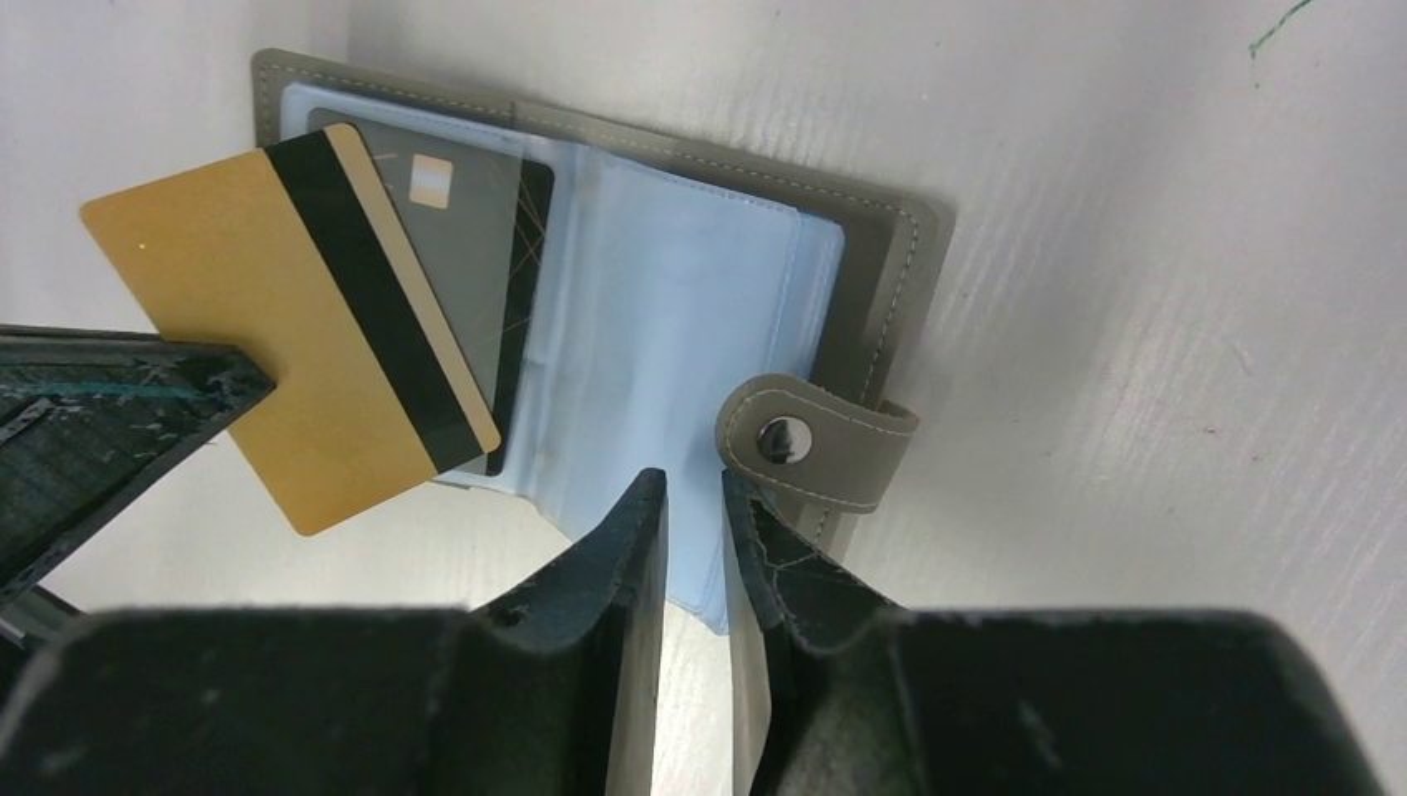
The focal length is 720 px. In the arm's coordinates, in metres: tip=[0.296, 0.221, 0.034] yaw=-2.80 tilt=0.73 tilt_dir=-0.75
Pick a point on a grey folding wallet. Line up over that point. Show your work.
Grey folding wallet: pixel (828, 471)
Spot straight below the gripper: (702, 471)
Offset right in the image ≈ 0.030 m
Offset up in the image ≈ 0.009 m
Image right, in the arm's axes = (cos(yaw), sin(yaw)) = (cos(-2.80), sin(-2.80)) = (-0.942, -0.335)
Image up, in the arm's axes = (-sin(yaw), cos(yaw)) = (0.335, -0.942)
Move = offset right × image right + offset up × image up = 0.030 × (-0.942, -0.335) + 0.009 × (0.335, -0.942) = (-0.025, -0.019) m
Goal = tip + move = (0.296, 0.221) + (-0.025, -0.019) = (0.271, 0.202) m
Distance to move = √((-0.025)² + (-0.019)²) = 0.031 m
Lined up already (within 0.02 m)? 0.031 ≥ 0.02, so no
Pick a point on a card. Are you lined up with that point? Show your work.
Card: pixel (256, 247)
Spot straight below the gripper: (702, 471)
Offset right in the image ≈ -0.092 m
Offset up in the image ≈ 0.048 m
Image right, in the arm's axes = (cos(yaw), sin(yaw)) = (cos(-2.80), sin(-2.80)) = (-0.942, -0.335)
Image up, in the arm's axes = (-sin(yaw), cos(yaw)) = (0.335, -0.942)
Move = offset right × image right + offset up × image up = -0.092 × (-0.942, -0.335) + 0.048 × (0.335, -0.942) = (0.103, -0.014) m
Goal = tip + move = (0.296, 0.221) + (0.103, -0.014) = (0.399, 0.207) m
Distance to move = √(0.103² + (-0.014)²) = 0.104 m
Lined up (within 0.02 m)? 0.104 ≥ 0.02, so no
